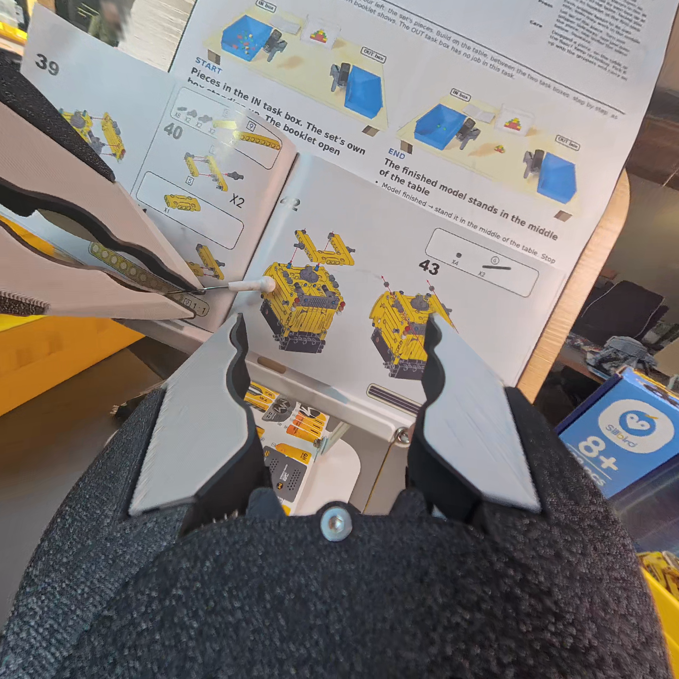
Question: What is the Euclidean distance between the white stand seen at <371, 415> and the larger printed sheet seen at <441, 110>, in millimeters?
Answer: about 193 mm

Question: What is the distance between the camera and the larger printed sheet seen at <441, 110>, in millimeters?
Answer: about 177 mm

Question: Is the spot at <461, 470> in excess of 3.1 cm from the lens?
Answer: yes

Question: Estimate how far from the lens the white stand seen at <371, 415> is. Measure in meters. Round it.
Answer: about 0.17 m

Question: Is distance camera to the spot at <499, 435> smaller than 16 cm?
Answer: yes

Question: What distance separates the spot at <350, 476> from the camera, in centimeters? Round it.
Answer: about 32 cm

